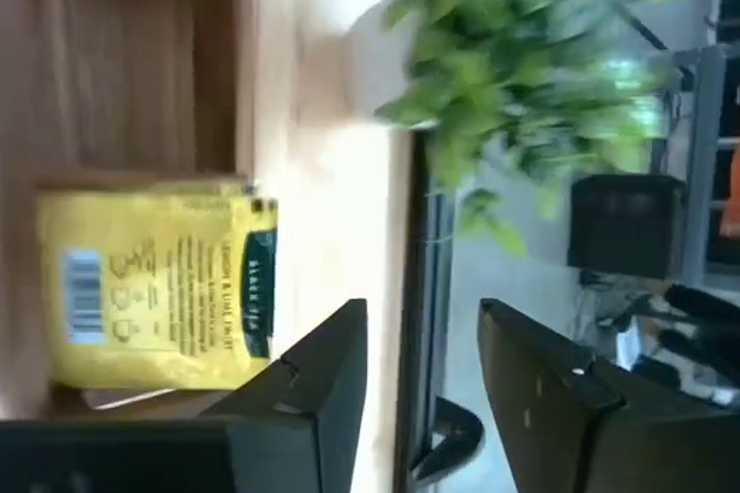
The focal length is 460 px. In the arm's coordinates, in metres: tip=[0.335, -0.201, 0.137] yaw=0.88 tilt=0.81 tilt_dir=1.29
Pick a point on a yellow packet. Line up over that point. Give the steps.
Yellow packet: pixel (159, 255)
Where the gripper would land: (267, 286)
Gap right in the picture: about -0.032 m
Gap up in the picture: about 0.012 m
Picture right, in the arm's axes = (cos(yaw), sin(yaw)) = (cos(0.88), sin(0.88)) = (0.637, 0.771)
Picture up, in the arm's axes = (-sin(yaw), cos(yaw)) = (-0.771, 0.637)
Move = gap right * picture right + gap up * picture up = -0.032 * (0.637, 0.771) + 0.012 * (-0.771, 0.637) = (-0.030, -0.017) m
New position = tip + move = (0.335, -0.201) + (-0.030, -0.017) = (0.305, -0.218) m
Length of the move = sqrt((-0.030)^2 + (-0.017)^2) = 0.034 m
Already lined up (within 0.02 m)? 0.034 >= 0.02, so no
